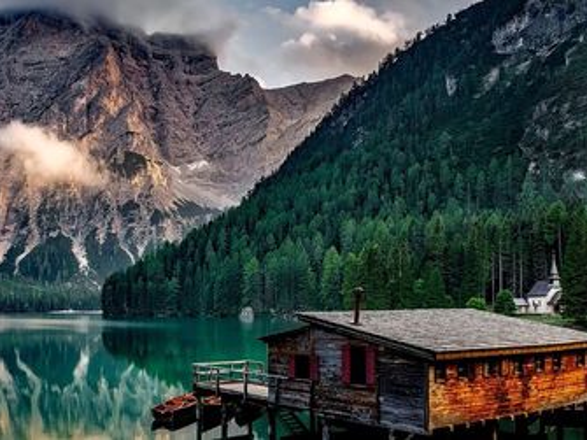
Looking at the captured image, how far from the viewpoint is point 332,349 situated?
4018 centimetres

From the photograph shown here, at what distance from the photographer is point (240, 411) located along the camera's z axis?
1877 inches

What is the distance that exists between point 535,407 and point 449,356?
28.6 feet

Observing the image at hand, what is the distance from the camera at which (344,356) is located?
129ft

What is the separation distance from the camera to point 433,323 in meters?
43.4

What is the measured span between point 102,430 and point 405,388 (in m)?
25.6

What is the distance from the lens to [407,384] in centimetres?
3664

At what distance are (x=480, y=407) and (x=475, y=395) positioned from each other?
0.72 m

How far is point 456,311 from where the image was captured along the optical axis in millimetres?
50246

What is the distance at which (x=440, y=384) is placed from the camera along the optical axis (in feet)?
120

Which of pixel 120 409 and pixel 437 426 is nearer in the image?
pixel 437 426

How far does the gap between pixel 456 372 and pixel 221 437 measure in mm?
16095

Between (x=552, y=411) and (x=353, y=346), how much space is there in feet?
39.2

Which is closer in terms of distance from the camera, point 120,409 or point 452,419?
point 452,419

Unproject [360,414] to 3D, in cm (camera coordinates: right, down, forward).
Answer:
(298, 883, 3858)

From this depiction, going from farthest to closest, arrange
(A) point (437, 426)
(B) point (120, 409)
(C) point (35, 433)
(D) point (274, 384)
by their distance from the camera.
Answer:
(B) point (120, 409)
(C) point (35, 433)
(D) point (274, 384)
(A) point (437, 426)

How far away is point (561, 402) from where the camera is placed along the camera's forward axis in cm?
4389

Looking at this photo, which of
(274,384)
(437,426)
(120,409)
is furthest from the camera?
(120,409)

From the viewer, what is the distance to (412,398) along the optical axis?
36.4 metres

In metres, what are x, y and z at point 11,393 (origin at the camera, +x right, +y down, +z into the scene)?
(-25.37, 15.66, 73.32)

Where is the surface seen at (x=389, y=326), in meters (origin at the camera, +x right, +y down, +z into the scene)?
(4.49, 5.04, 40.19)

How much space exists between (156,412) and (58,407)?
15.0 m
